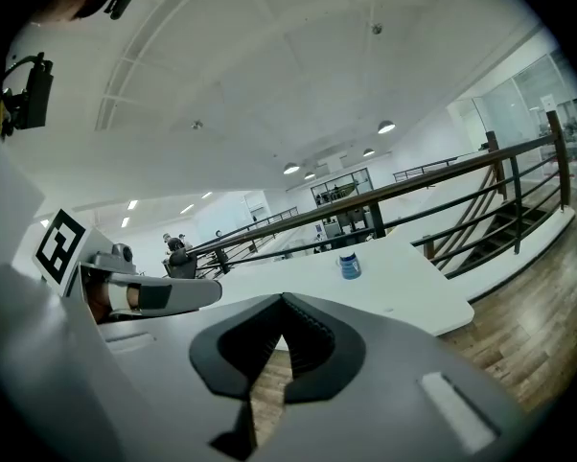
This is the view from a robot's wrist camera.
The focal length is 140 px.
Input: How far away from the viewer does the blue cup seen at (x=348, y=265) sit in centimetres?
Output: Its depth is about 50.9 centimetres.
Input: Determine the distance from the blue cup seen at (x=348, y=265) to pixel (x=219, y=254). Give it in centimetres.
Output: Looks like 129.2 centimetres.
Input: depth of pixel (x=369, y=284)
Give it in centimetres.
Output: About 45.0 centimetres from the camera.
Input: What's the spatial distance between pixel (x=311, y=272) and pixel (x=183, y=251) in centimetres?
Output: Roughly 148.6 centimetres.
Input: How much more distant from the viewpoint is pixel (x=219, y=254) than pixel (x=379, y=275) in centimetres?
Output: Around 93.4 centimetres deeper.
